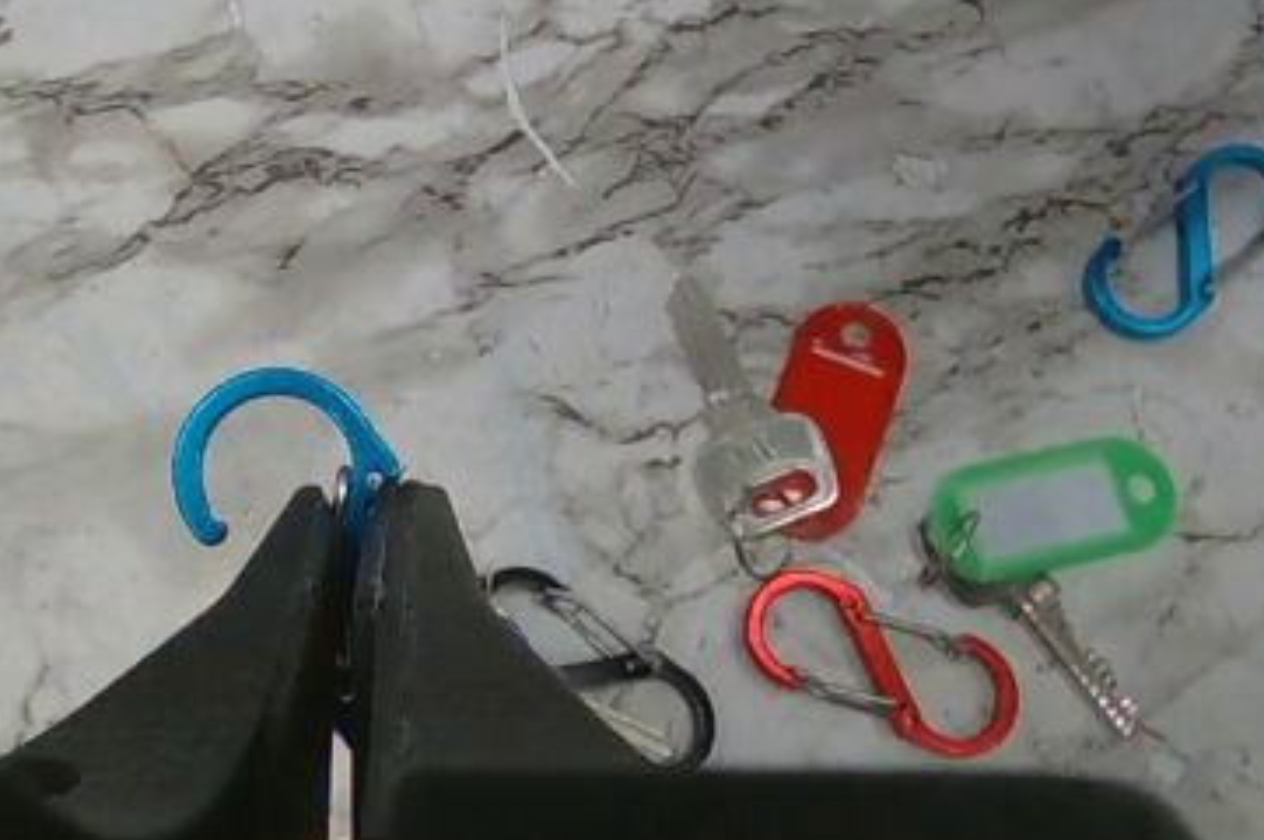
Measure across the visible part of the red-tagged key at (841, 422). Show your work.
Physical size ≈ 2.2 cm
Endpoints: (775, 403), (885, 436)
Apparent size = √((885 − 775)² + (436 − 403)²) = 115 px
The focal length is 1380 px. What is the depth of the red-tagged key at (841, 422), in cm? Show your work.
Depth = focal length × physical size ÷ apparent size = 1380 × 2.2 ÷ 115 = 26.4 cm
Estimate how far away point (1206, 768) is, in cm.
24.9
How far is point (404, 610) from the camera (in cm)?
10.3
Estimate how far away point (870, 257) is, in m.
0.28
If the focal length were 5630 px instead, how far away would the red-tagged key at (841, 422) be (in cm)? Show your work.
Depth = focal length × physical size ÷ apparent size = 5630 × 2.2 ÷ 115 = 107.7 cm
